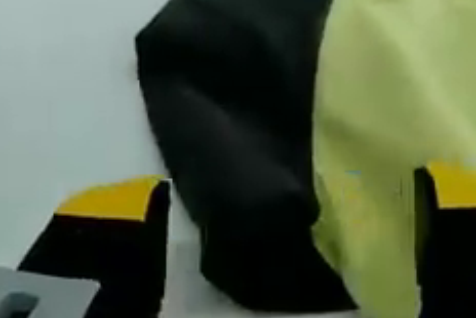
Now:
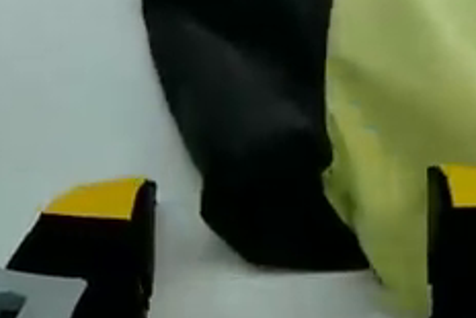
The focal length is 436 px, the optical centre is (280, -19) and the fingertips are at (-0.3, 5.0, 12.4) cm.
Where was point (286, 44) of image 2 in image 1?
[273, 105]
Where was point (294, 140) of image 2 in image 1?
[284, 200]
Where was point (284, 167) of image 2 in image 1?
[275, 223]
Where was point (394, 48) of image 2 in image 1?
[379, 104]
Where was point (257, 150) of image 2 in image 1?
[250, 207]
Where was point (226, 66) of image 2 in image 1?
[218, 129]
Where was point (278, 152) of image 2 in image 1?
[268, 208]
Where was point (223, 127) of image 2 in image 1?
[217, 187]
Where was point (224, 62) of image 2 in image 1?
[216, 125]
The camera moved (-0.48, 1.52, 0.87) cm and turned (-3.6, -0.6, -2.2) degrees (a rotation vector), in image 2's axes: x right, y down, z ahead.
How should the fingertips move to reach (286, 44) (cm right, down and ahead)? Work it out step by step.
In image 1: (273, 105)
Lens distortion: too large to triangulate
Estimated depth ~ 16.7 cm
Right of the camera = (x - centre x) * depth / focal length = (286 - 280) * 16.7 / 436 = 0.2 cm
Down from the camera = (y - centre y) * depth / focal length = (44 - (-19)) * 16.7 / 436 = 2.4 cm
Offset = (right, down, depth) - fingertips = (0.2, 2.4, 16.7) - (-0.3, 5.0, 12.4) = (0.5, -2.6, 4.3) cm
If I closed now, would that point be between the fingertips? no
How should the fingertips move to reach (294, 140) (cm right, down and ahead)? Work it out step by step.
In image 1: (284, 200)
Lens distortion: too large to triangulate
Estimated depth ~ 13.6 cm
Right of the camera ~ 0.4 cm
Down from the camera ~ 5.2 cm
Offset = (right, down, depth) - fingertips = (0.4, 5.2, 13.6) - (-0.3, 5.0, 12.4) = (0.7, 0.2, 1.2) cm
If I closed now, would that point be between the fingertips? maybe
